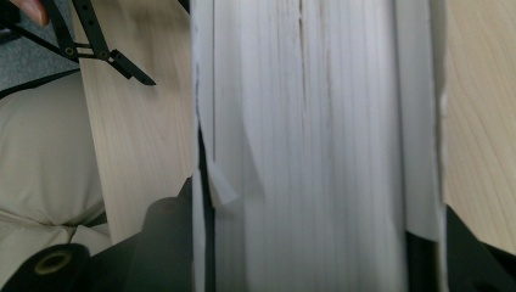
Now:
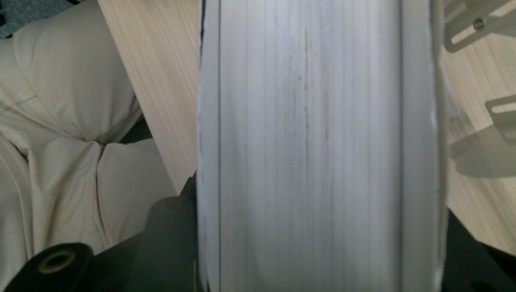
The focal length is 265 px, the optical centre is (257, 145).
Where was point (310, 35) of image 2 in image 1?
out of view
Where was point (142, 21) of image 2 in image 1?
[127, 141]
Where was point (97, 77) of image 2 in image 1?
[75, 162]
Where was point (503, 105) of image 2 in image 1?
out of view
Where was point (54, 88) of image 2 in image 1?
[22, 172]
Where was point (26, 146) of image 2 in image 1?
out of view
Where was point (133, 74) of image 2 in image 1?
[105, 202]
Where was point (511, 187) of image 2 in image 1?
out of view
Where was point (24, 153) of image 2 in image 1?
out of view
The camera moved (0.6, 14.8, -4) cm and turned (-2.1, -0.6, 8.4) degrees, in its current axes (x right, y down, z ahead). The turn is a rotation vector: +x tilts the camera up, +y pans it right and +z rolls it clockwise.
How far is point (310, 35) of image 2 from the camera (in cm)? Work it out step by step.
Same point in image 1: out of view, so can't triangulate
Depth by eye ≈ 6.1 cm
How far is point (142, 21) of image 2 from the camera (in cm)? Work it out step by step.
Same point in image 1: (127, 141)
Lens distortion: small
With the camera's turn undone = (127, 141) rotated by (2.1, 0.6, -8.4) degrees = (131, 150)
Disparity in y = 150 − 21 = 129 px
Pixels from centre = 150 − 145 = 5 px
Depth = (focal length × move down − pixels from centre × move ahead) / disparity = (265 × 14.8 − 5 × (-4)) / 129 = (3922 − (-20)) / 129 = 3942 / 129 = 30.6 cm
